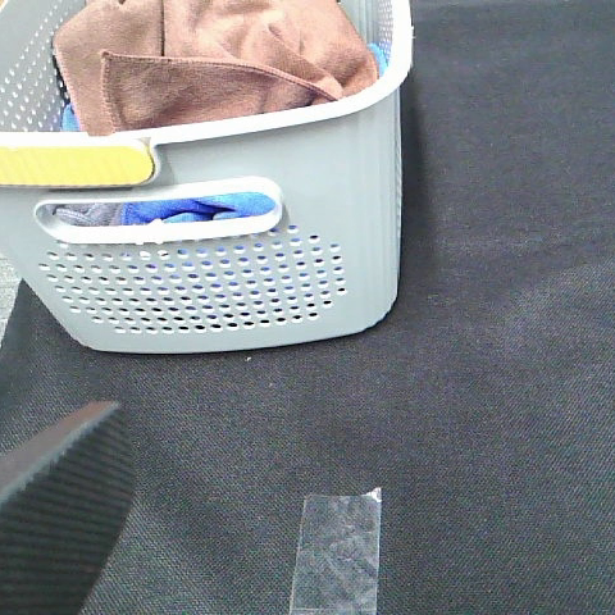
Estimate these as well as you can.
Q1. How far do the fingertips need to slide left or right to match up with the yellow strip (cm)? Digits only. Positive means right.
A1. -14.0

Q2. How much should the hand move in the plane perpendicular to the gripper's axis to point right at the towel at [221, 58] (cm)? Digits only. Use signs: + is right and down.
A2. -11.7, -5.8

Q3. Work out whether, in its camera frame, the gripper shifts up or down to point straight at the yellow strip.
A3. up

